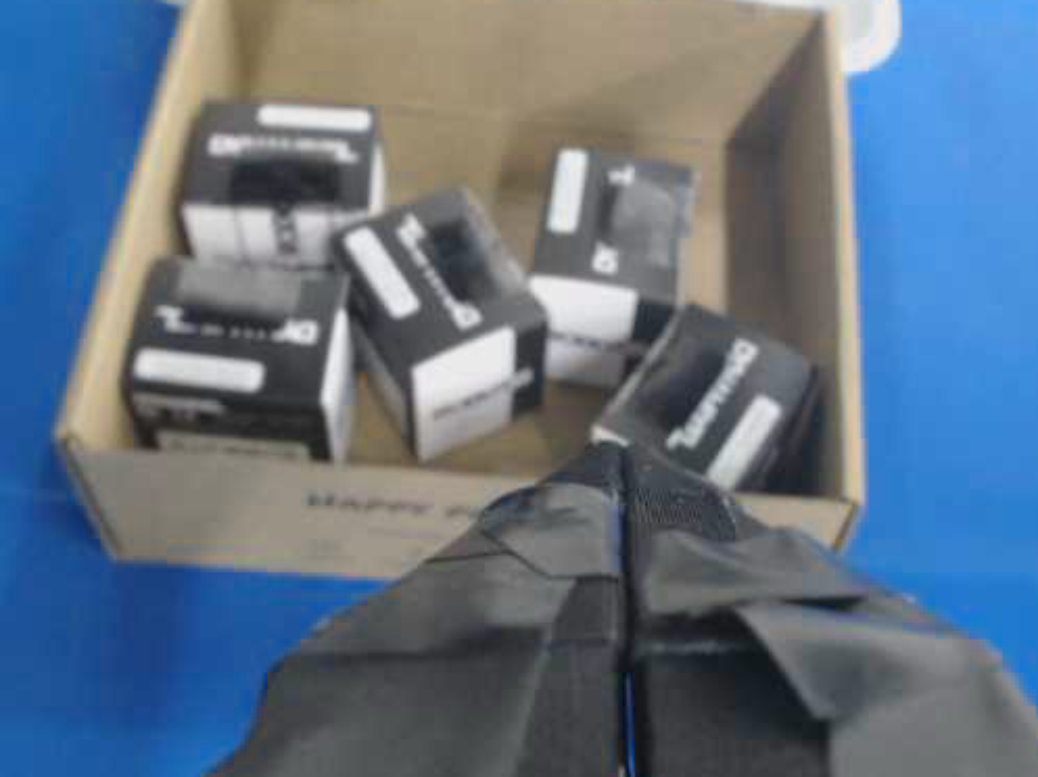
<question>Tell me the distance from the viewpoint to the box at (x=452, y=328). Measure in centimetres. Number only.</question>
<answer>40.3</answer>
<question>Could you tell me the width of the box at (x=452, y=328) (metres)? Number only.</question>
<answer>0.057</answer>
